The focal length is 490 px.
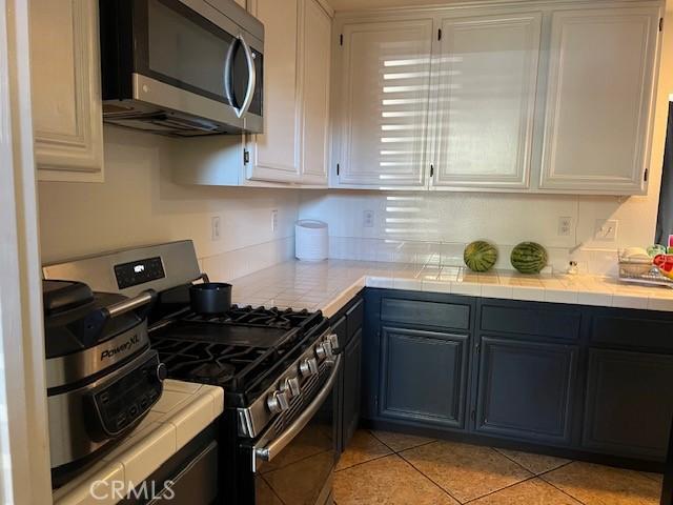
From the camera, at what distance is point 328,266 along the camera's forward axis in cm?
281

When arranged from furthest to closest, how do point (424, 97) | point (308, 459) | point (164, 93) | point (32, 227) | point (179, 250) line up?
point (424, 97) > point (179, 250) > point (308, 459) > point (164, 93) > point (32, 227)

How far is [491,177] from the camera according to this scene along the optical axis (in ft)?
8.63

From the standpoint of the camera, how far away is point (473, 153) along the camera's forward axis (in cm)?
264

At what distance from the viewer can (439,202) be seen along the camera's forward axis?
297 centimetres

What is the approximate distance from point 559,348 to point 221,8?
79.4 inches

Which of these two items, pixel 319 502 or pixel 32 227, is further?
pixel 319 502

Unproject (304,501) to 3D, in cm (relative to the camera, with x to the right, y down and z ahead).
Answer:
(-10, 75, 148)

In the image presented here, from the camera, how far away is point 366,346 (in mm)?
2557

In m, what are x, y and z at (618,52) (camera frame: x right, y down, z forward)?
(1.38, -0.98, 2.40)

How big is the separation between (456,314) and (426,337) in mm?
194

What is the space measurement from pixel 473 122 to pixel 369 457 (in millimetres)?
1808

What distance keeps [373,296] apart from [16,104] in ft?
6.96

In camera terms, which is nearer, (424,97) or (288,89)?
(288,89)

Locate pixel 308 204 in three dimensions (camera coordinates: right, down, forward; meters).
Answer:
(-0.18, -0.31, 3.19)

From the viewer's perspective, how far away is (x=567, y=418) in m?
2.35

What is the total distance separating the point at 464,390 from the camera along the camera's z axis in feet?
8.06

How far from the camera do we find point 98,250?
4.87 feet

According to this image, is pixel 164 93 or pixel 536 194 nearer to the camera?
pixel 164 93

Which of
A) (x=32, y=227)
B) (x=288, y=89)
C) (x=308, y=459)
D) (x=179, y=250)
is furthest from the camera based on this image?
(x=288, y=89)

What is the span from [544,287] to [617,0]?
1434 mm

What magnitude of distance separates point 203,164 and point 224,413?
991 millimetres

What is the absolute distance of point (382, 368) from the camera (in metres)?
2.56
